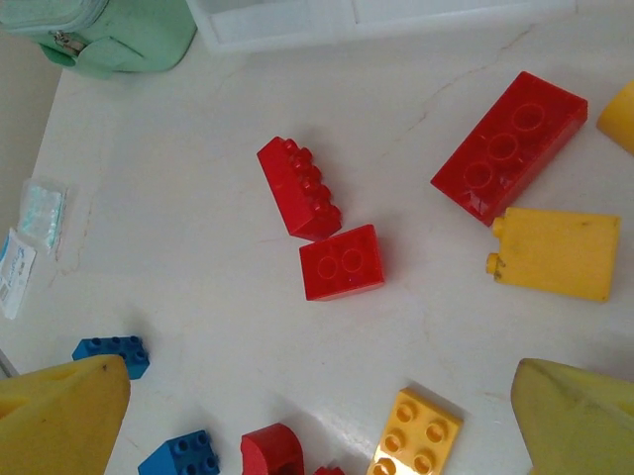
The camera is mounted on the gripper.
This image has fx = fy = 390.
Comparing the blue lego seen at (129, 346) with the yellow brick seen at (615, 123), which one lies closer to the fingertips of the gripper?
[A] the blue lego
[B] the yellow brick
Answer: [B]
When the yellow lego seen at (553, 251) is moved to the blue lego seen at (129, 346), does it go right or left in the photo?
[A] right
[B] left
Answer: [B]
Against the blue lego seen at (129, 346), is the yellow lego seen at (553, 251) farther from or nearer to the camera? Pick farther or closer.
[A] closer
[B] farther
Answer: [A]
